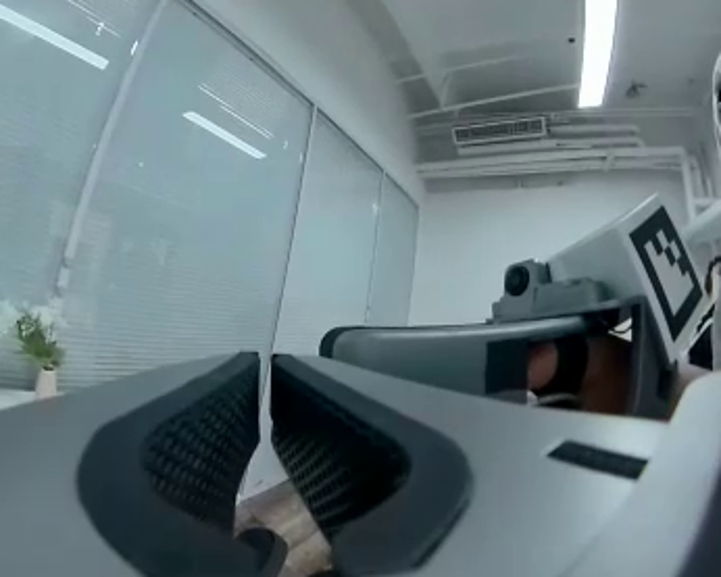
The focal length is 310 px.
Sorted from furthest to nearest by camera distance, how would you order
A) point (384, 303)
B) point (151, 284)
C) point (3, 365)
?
1. point (384, 303)
2. point (151, 284)
3. point (3, 365)

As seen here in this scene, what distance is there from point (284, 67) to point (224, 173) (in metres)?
0.728

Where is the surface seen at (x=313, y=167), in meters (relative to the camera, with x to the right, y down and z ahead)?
(-0.243, -0.672, 1.661)

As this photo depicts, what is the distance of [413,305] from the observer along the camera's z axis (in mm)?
3415

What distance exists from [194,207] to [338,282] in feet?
3.793

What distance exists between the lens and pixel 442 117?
3038 millimetres

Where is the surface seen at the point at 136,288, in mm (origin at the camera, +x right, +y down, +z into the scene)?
(-742, 35, 895)

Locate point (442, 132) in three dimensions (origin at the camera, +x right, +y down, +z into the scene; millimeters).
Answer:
(965, -1624, 3200)

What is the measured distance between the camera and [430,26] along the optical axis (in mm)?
1894

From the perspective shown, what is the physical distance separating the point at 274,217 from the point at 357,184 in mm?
887

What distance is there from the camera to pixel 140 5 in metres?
0.619

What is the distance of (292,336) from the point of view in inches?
67.30

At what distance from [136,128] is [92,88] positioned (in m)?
0.201

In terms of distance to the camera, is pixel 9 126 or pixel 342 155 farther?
pixel 342 155

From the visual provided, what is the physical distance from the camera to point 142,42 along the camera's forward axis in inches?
26.79

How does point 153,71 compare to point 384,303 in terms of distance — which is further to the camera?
point 384,303

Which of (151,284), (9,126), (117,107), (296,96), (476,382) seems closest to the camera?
(476,382)

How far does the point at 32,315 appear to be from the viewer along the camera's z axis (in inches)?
20.91

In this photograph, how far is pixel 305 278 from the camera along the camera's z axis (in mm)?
1733

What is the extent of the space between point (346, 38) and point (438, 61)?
0.897m

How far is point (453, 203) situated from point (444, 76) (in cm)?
135.4

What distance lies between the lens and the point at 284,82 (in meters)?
1.349

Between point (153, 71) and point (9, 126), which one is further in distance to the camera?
point (153, 71)
